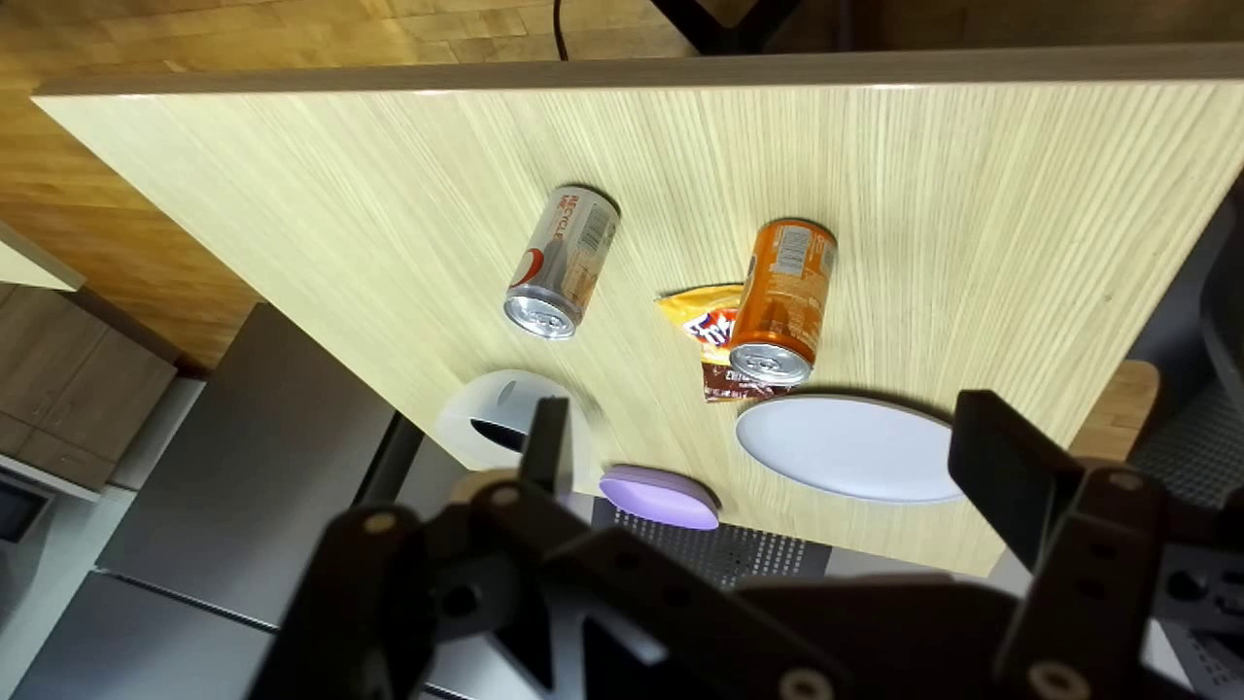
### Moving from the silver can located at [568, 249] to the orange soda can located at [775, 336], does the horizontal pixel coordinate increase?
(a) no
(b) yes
(b)

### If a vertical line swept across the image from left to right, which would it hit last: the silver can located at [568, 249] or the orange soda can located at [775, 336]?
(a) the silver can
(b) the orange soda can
(b)

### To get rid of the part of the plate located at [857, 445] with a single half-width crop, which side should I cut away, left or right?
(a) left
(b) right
(b)

